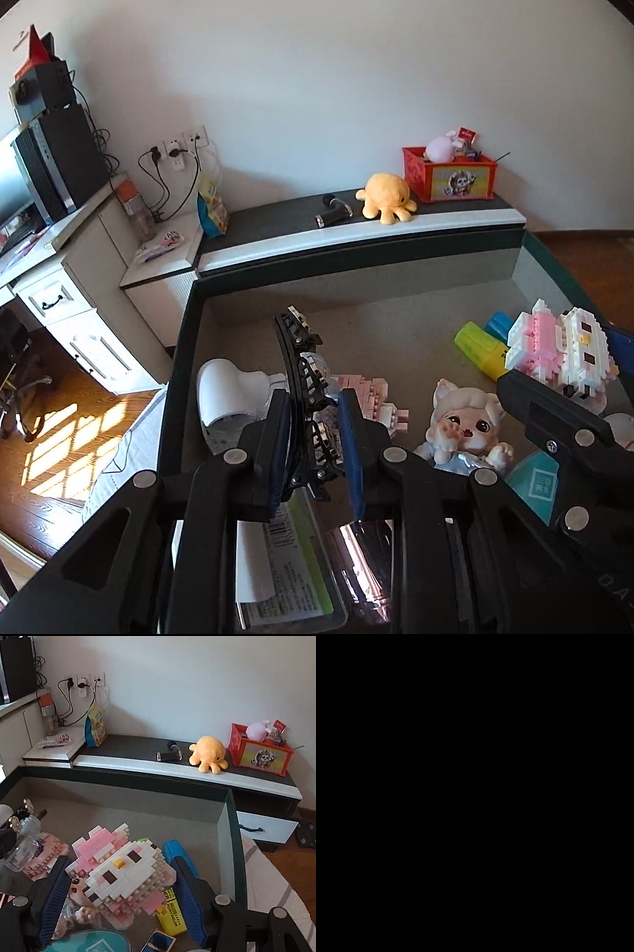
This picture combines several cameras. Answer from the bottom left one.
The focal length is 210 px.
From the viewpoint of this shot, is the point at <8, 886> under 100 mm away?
No

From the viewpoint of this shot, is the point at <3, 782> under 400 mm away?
Yes

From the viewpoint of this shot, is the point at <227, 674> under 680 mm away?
No

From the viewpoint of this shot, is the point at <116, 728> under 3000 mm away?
Yes

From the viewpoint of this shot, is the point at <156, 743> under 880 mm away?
No

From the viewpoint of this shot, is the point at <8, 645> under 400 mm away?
No

